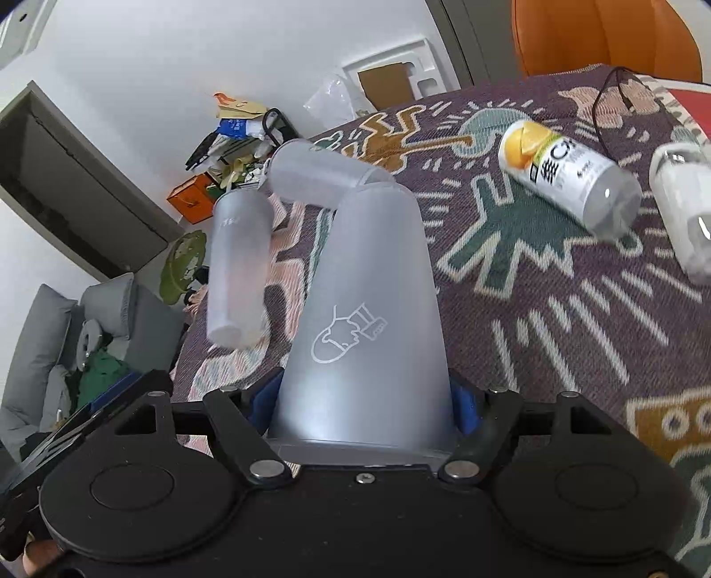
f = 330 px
Input: what is distance between the spot at pixel (206, 258) and the bottle at (569, 174)
Report lengths in millimeters. Roughly is fine. Digits only.
Output: 2207
Input: Out of the frosted cup at (369, 311) and the bottle at (569, 174), which one is the farther away?
Output: bottle
Input: How far apart are the spot at pixel (596, 79) and the frosted cup at (369, 311) in real space, point to point? Report lengths in millimeters. Roughly is fine. Digits only.
Output: 503
Input: If I'm looking through this camera, how far away is the spot at pixel (206, 82)? Report lengths in millimeters. Roughly is fine. Digits only.
Output: 1478
Input: Between the spot at pixel (527, 364) and the spot at pixel (206, 82), how far is it? Report lengths in millimeters. Roughly is fine. Digits only.
Output: 2086
